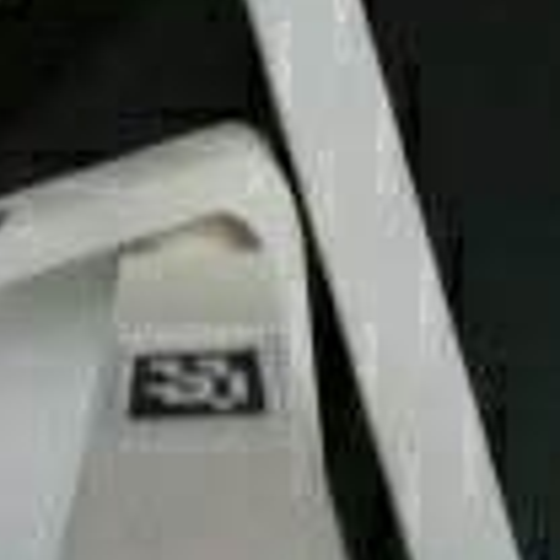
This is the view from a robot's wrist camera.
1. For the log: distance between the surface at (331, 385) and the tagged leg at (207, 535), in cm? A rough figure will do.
12
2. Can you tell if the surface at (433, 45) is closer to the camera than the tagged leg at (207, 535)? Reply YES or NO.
NO
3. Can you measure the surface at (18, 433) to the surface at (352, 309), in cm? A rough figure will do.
8
